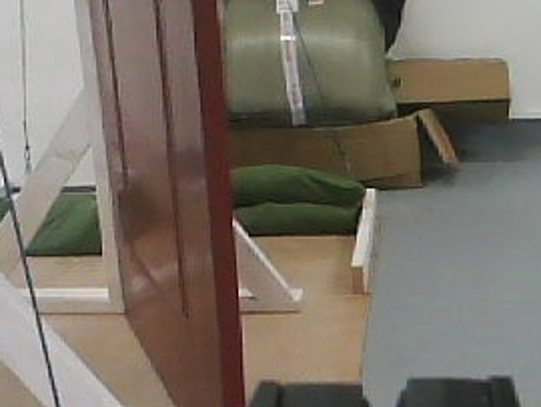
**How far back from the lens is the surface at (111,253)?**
240 centimetres

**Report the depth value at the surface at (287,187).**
290 centimetres

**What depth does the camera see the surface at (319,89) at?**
323 centimetres

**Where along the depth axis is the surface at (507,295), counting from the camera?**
245 centimetres

